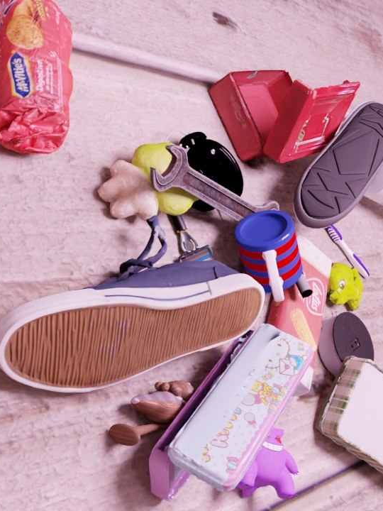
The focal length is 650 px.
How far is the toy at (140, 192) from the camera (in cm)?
74.8
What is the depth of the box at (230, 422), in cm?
68.2
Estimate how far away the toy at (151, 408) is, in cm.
66.1
